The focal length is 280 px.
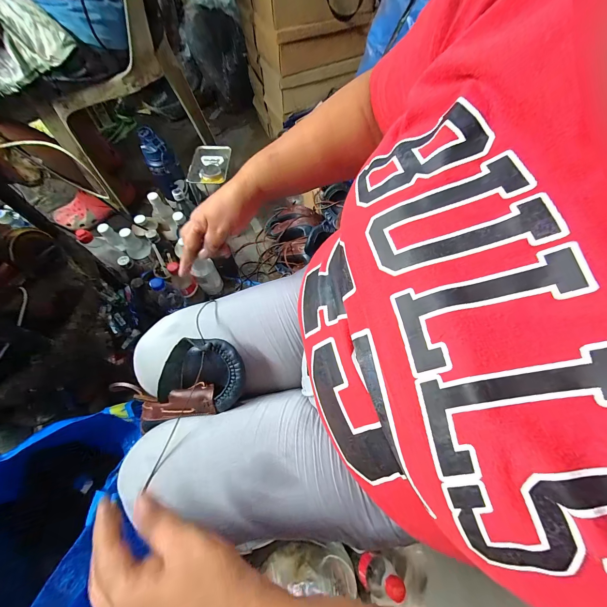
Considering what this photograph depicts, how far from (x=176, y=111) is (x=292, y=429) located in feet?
4.806

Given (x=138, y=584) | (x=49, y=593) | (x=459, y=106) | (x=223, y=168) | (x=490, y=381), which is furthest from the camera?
(x=223, y=168)

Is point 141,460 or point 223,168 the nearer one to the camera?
point 141,460

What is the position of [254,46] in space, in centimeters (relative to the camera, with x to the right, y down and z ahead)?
(-16.2, -85.9, 91.8)

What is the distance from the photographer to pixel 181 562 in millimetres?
191

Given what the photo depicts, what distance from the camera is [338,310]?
225mm

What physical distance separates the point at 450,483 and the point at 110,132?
164.0 centimetres

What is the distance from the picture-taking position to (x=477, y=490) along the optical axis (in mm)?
124

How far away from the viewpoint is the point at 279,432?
11.78 inches

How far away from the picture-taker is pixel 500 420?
118mm

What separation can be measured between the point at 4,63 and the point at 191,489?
892 mm

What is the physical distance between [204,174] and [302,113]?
451mm

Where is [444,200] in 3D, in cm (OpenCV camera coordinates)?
(7.7, -5.6, 15.0)

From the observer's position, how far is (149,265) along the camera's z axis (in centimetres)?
80.2

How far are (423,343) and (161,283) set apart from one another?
2.139 feet

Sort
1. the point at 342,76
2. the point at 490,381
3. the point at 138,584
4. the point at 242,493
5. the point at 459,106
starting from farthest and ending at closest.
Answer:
the point at 342,76
the point at 242,493
the point at 138,584
the point at 459,106
the point at 490,381

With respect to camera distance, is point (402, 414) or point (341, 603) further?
point (341, 603)

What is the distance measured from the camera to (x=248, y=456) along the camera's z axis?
28.5 centimetres

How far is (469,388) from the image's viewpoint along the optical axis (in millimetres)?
126

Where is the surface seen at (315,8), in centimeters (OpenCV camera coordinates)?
(3.2, -79.9, 74.6)

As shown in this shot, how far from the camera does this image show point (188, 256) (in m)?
0.372

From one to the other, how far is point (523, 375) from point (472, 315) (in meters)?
0.033
